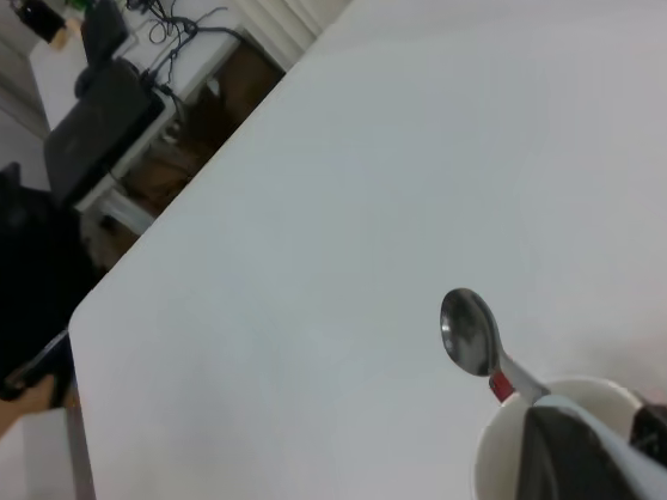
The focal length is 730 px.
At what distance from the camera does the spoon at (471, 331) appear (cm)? Maybe 21.4 cm.
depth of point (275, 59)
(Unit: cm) The camera is 88.2 cm from point (275, 59).
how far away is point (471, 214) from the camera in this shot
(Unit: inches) 20.3 in or so.
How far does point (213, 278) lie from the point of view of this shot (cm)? I'd estimate 70.4 cm.
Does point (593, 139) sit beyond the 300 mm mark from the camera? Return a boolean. true
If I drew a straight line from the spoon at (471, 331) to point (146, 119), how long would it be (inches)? roughly 45.2 in
